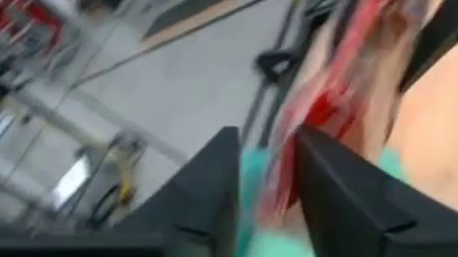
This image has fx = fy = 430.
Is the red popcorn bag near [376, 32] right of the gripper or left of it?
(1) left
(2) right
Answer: 2
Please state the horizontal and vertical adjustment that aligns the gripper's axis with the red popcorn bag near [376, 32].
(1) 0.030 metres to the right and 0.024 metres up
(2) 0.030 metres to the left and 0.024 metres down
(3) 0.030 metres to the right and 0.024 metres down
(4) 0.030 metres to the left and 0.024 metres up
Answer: 1
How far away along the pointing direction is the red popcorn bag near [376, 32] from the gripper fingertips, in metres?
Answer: 0.022 metres
